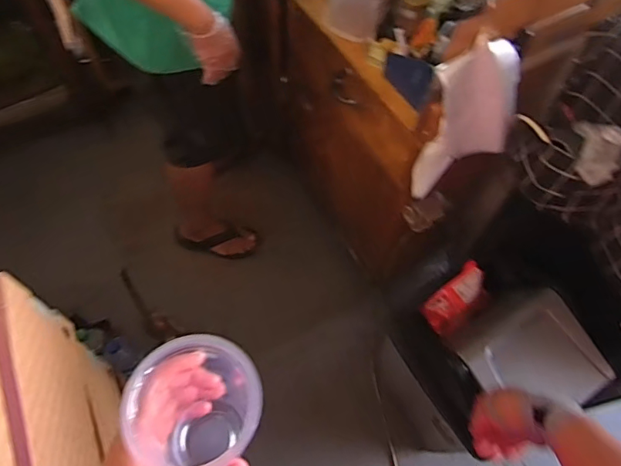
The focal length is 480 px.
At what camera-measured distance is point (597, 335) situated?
1.020 m

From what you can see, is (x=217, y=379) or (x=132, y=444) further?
(x=217, y=379)

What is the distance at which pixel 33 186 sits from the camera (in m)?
1.986

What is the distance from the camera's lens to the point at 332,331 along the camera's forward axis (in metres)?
1.566

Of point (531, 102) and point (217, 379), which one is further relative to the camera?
point (531, 102)

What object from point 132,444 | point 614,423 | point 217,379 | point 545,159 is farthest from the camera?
point 614,423

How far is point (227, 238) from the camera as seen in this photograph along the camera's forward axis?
1.695 meters

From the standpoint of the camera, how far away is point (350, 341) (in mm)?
1550

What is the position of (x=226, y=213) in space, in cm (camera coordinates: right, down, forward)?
(-29.3, -7.3, 168.8)

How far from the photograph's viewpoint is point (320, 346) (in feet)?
5.134

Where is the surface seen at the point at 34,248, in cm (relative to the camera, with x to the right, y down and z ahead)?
(-114.9, 6.0, 202.8)

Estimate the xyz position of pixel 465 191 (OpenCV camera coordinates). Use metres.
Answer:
(0.355, -0.097, 1.099)

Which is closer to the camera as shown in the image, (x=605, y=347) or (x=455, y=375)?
(x=455, y=375)

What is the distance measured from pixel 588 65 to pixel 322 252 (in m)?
1.039

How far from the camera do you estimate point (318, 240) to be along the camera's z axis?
1.627 meters

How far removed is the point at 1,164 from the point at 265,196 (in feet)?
3.684

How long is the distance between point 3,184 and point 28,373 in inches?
61.58

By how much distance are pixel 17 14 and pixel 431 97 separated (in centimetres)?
164.4

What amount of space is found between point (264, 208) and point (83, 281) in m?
0.845

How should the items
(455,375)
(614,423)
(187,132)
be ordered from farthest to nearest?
(614,423), (187,132), (455,375)

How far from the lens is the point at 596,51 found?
2.239 ft

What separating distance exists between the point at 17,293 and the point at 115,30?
0.559m

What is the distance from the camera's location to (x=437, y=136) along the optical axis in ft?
2.804
